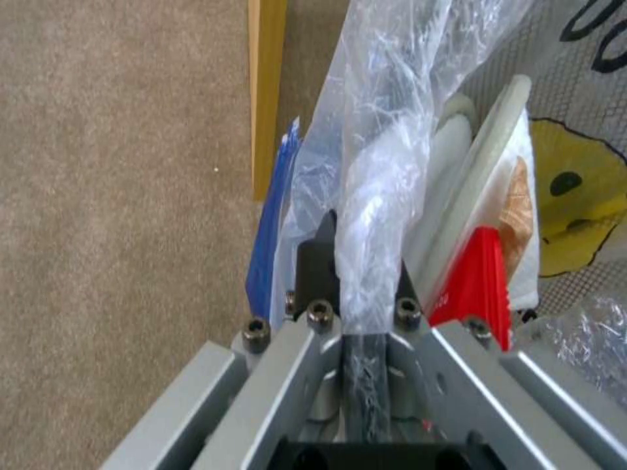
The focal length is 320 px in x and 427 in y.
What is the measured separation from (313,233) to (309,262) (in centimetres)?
2.6

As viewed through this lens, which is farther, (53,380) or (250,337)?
(53,380)

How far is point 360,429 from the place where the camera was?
0.321 ft

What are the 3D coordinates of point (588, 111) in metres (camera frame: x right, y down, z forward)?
(0.137, -0.047, 0.157)

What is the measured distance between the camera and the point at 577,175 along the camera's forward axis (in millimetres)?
175

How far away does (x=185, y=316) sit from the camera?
42.7 cm

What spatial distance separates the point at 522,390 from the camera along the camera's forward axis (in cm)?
7.1

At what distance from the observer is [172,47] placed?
1.963 feet

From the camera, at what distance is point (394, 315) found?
0.334 ft

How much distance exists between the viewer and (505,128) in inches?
5.73

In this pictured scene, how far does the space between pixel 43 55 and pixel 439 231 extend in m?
0.701

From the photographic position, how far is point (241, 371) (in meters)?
0.088

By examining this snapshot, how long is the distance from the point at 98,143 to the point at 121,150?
0.124ft

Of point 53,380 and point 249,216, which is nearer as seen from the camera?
point 53,380

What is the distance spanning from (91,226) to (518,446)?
52.7 cm

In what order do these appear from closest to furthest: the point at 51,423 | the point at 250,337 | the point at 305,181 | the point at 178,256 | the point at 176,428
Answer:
the point at 176,428 → the point at 250,337 → the point at 305,181 → the point at 51,423 → the point at 178,256

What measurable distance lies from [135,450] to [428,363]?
0.073 meters

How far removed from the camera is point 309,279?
11.7 cm

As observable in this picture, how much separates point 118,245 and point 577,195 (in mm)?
502

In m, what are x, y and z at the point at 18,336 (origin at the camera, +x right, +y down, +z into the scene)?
(-0.359, 0.091, 0.385)

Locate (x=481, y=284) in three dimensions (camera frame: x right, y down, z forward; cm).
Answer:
(7.5, 1.6, 14.2)

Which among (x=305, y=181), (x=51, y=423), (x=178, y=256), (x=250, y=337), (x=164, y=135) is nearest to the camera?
(x=250, y=337)
